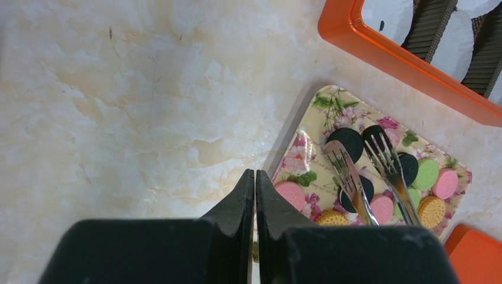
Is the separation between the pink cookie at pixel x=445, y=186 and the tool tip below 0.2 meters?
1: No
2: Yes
1: No
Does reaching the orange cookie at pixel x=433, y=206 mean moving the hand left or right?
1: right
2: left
1: right
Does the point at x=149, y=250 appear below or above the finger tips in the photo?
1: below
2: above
1: below
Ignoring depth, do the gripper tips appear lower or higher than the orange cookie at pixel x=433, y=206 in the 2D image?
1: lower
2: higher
2: higher
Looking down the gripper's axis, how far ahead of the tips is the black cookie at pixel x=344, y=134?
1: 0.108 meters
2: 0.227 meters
1: 0.108 meters
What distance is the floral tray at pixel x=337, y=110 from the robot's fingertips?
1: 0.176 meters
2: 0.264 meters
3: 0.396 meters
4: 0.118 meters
1: 0.176 meters
